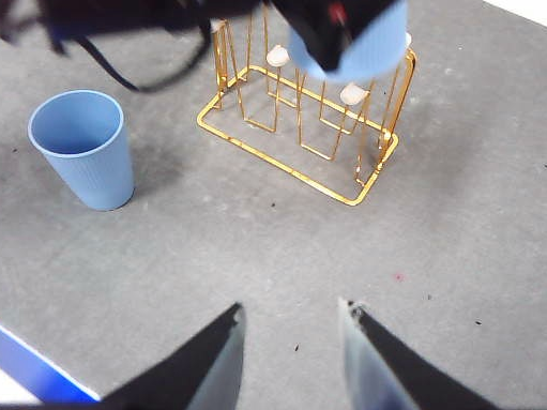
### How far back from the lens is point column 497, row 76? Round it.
67 cm

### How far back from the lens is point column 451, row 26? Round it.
72 cm

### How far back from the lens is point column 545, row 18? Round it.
73 cm

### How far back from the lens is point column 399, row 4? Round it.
33 cm

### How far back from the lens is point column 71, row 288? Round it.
48 cm

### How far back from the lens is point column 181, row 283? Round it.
49 cm

